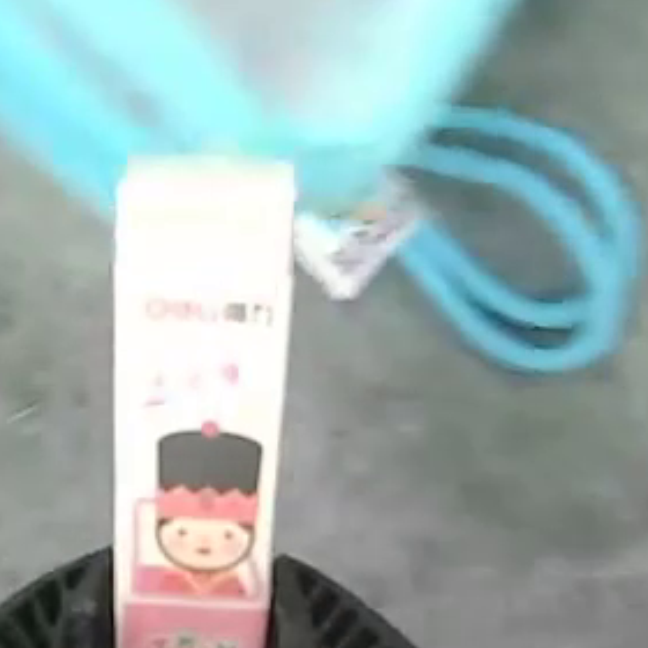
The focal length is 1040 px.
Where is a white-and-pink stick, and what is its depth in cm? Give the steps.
Position in the image: (197, 401)
Endpoints: (114, 447), (276, 447)
Size in pixels = 276 − 114 = 162 px
True size ≈ 1.7 cm
Depth = focal length × true size ÷ size in pixels = 1040 × 1.7 ÷ 162 = 10.9 cm
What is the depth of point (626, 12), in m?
0.226
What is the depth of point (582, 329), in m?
0.236
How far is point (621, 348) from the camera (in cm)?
23.9
